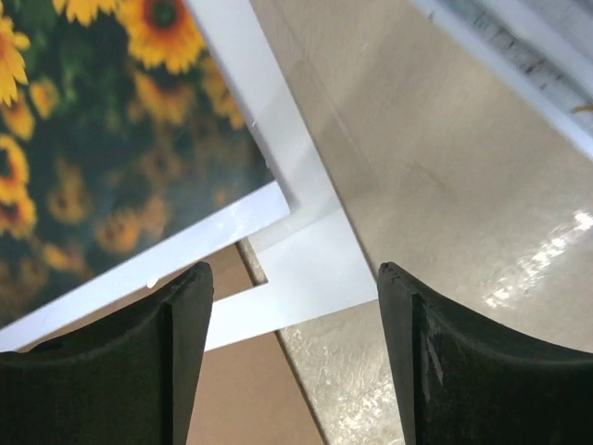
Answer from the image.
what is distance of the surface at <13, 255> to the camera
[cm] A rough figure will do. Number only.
25

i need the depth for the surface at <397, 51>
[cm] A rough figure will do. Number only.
16

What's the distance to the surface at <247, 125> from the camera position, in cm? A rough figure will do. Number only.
19

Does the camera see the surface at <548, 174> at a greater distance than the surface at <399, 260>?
no

